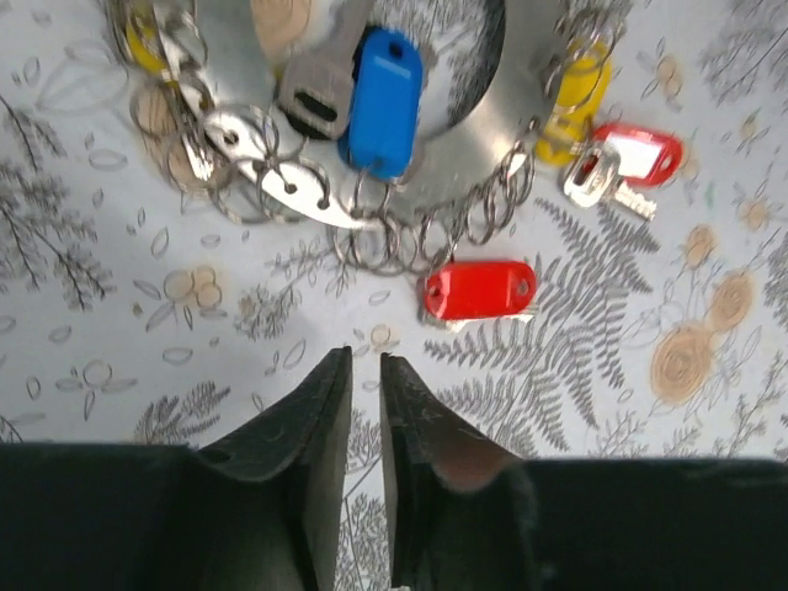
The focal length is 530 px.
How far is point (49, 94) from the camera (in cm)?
14.6
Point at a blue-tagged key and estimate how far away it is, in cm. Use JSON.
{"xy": [388, 91], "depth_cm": 16.7}
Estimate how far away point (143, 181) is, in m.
0.158
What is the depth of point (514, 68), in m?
0.185
